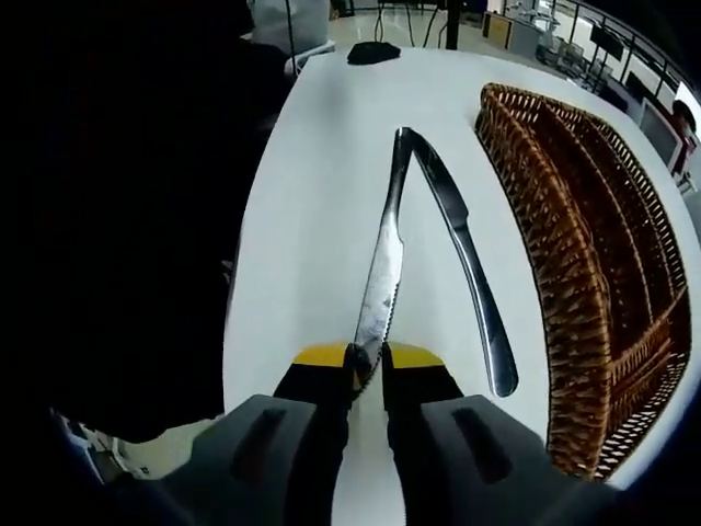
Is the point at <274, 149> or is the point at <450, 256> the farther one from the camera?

The point at <274, 149>

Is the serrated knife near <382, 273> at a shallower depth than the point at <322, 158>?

Yes

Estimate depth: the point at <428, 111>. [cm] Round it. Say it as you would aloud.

Twenty-three centimetres

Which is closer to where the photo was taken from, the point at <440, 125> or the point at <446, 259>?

The point at <446, 259>

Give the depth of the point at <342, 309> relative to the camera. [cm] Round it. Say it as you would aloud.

Thirteen centimetres

